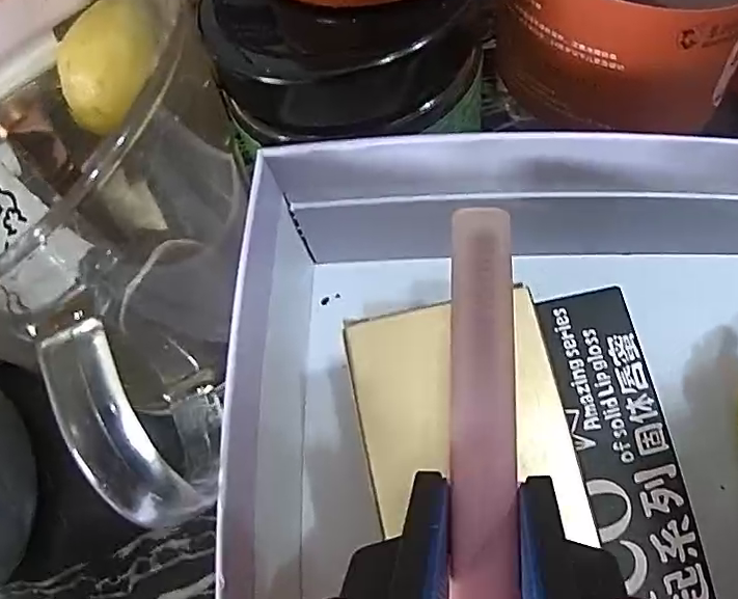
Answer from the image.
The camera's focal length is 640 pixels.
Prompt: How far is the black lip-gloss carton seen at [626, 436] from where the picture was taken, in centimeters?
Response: 14.3

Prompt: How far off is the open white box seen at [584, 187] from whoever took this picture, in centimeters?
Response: 15.4

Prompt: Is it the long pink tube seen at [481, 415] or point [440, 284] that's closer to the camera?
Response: long pink tube seen at [481, 415]

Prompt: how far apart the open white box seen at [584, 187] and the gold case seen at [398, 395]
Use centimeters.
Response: 7.1

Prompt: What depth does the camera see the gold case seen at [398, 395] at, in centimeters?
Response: 13.8

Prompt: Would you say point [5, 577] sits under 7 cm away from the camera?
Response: No.

